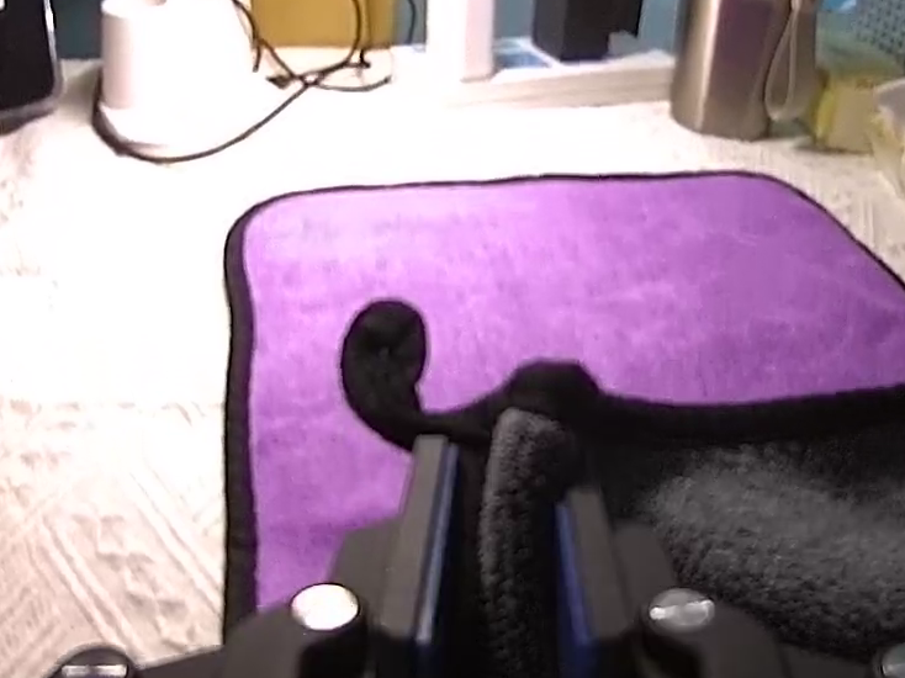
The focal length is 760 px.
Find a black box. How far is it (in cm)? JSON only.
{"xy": [578, 6], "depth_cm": 45.2}
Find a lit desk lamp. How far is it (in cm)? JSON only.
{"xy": [157, 62], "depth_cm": 38.1}
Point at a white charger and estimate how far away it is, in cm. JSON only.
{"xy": [461, 19], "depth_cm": 41.2}
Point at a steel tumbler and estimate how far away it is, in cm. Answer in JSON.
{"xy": [742, 12], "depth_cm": 41.0}
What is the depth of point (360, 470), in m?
0.22
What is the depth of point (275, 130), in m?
0.40
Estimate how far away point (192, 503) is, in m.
0.20
